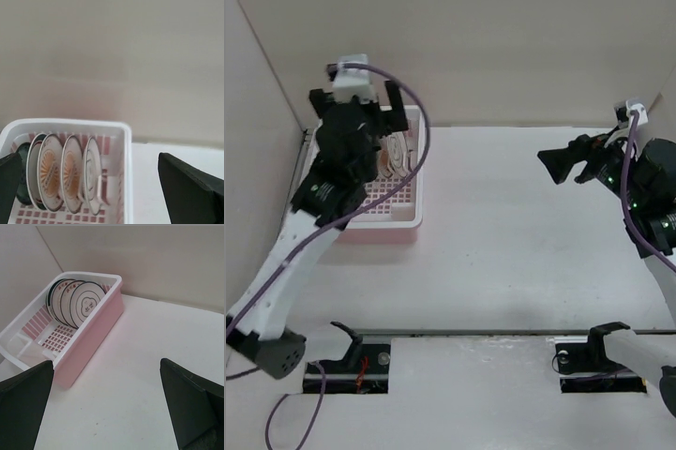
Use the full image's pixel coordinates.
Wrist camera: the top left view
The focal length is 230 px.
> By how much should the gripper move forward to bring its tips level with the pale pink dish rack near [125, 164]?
Around 18.1 cm to go.
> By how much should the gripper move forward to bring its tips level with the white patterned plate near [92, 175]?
Around 18.6 cm to go.
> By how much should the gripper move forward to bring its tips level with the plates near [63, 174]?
Around 16.0 cm to go.
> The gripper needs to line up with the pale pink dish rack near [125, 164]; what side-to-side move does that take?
Approximately 6.8 cm right.
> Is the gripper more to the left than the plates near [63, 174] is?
Nope.
